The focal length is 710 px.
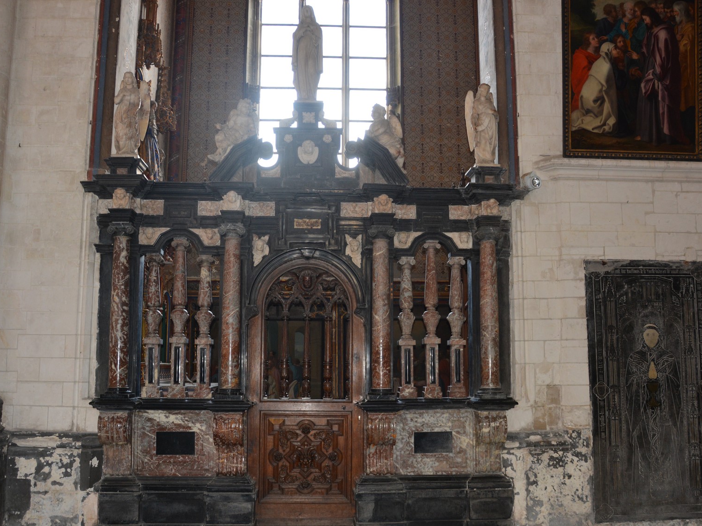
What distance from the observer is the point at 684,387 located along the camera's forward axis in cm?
695

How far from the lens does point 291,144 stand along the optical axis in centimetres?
721

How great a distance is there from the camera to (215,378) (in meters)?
9.22

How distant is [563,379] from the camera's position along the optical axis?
6948 millimetres

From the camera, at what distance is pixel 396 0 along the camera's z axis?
11343 millimetres

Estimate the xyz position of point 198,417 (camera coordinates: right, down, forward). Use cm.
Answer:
(-145, 147, 679)

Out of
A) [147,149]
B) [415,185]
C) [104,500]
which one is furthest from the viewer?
[415,185]

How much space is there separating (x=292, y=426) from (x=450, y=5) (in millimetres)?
7471

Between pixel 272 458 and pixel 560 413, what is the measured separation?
2.83 m

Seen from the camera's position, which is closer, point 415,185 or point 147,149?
point 147,149

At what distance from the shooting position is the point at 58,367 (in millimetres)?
6881

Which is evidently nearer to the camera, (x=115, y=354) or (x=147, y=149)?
(x=115, y=354)

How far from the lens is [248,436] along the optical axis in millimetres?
6827

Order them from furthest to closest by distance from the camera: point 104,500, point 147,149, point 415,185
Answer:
point 415,185, point 147,149, point 104,500

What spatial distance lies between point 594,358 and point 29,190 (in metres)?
5.80

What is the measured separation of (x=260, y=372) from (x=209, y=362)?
49 centimetres

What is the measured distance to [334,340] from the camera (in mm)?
7312

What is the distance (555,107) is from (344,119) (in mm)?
4476

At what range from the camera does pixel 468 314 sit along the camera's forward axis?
7.08 meters

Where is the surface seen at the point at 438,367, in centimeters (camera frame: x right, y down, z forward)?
(90, 108, 729)

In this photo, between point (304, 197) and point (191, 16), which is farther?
point (191, 16)

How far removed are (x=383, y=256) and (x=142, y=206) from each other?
2.42 metres

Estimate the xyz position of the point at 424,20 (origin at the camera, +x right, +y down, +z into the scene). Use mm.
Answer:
(1169, -3842, 11206)
